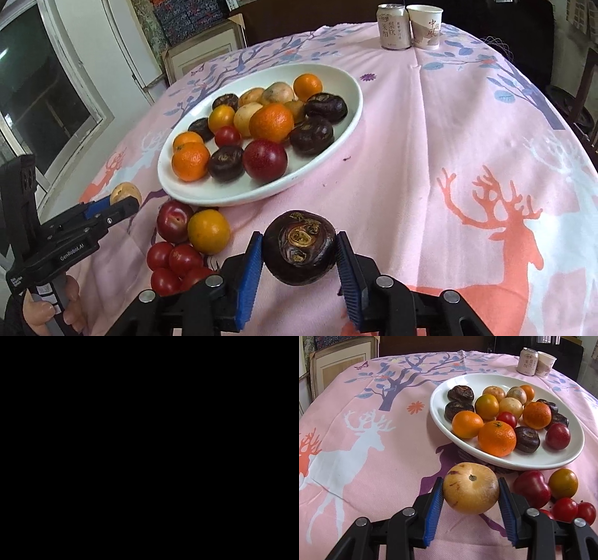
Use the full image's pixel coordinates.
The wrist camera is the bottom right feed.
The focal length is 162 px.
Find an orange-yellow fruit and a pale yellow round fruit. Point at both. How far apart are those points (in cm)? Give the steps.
Orange-yellow fruit: pixel (563, 483), depth ~ 14.9 cm
Pale yellow round fruit: pixel (471, 489), depth ~ 10.2 cm
Difference in the image plane ~ 10.0 cm
Depth difference = 14.9 - 10.2 = 4.7 cm
Straight-line distance = sqrt(difference in the image plane**2 + depth difference**2) = sqrt(10.0**2 + 4.7**2) = 11.0 cm
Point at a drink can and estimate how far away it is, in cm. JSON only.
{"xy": [528, 362], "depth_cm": 46.1}
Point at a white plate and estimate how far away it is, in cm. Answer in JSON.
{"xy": [525, 465], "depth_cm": 15.4}
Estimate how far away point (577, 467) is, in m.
0.207
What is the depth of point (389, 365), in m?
0.428
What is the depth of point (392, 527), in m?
0.062
